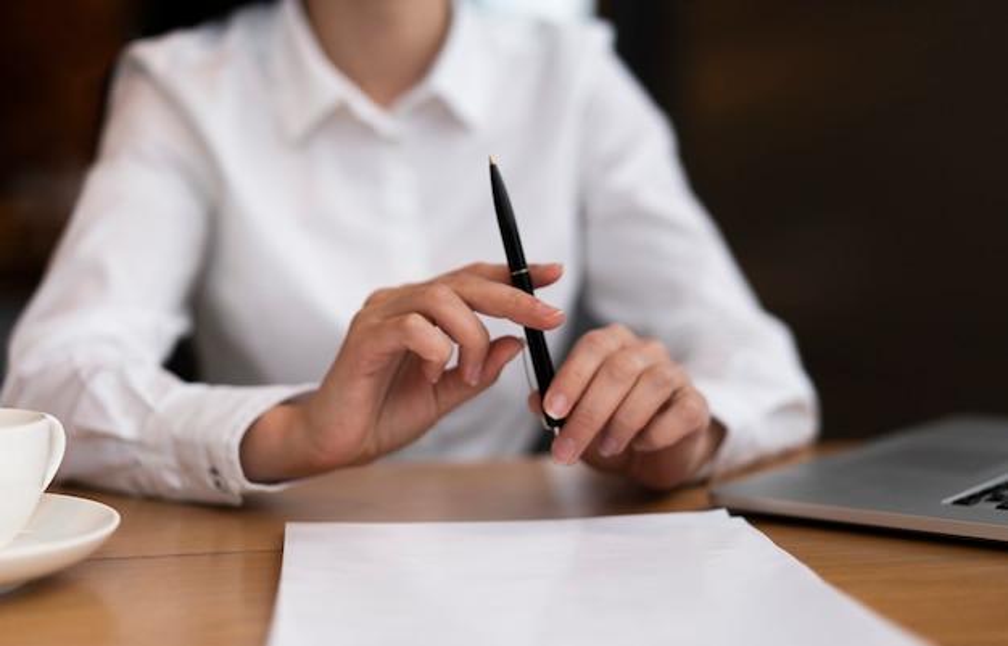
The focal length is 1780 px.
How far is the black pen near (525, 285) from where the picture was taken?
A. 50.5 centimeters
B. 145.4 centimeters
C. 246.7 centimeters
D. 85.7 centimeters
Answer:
D.
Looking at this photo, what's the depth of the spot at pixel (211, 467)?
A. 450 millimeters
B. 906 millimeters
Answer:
B.
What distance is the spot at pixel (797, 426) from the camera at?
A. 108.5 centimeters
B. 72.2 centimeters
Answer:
A.
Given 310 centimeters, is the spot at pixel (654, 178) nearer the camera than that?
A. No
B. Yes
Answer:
B.
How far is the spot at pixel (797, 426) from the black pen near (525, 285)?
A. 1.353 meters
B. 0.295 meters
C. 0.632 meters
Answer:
B.
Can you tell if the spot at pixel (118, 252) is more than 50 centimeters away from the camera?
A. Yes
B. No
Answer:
A.
